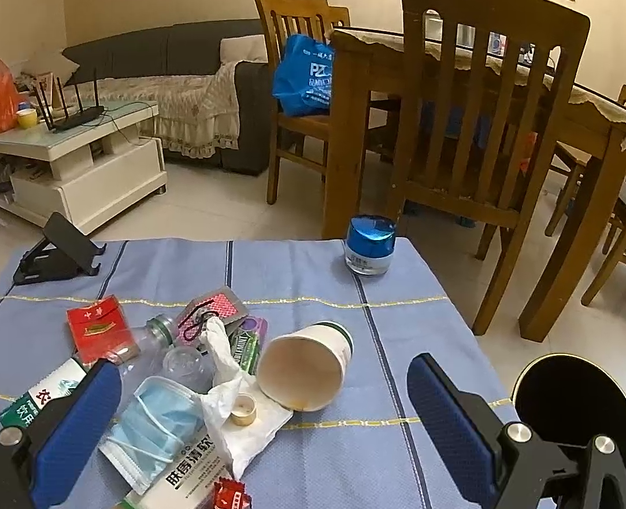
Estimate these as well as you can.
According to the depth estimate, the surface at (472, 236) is 146 centimeters from the camera.
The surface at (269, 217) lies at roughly 145 centimeters from the camera.
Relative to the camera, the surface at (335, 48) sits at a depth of 76 centimeters.
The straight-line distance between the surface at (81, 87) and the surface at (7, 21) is 123 centimeters.
